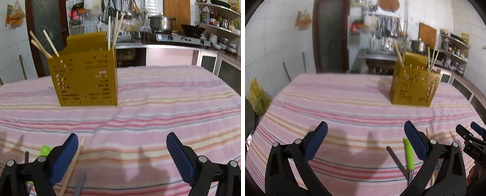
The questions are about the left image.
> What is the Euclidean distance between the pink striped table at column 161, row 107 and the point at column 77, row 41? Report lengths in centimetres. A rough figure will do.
About 26 cm.
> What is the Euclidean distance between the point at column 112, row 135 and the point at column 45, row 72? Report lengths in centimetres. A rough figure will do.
About 181 cm.
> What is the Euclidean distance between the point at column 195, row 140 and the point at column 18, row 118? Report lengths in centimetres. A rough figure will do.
About 43 cm.
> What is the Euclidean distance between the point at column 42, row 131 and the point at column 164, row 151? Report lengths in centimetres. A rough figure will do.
About 24 cm.
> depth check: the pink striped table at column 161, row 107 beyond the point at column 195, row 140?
yep
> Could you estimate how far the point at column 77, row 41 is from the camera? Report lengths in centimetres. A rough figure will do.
28 cm from the camera.
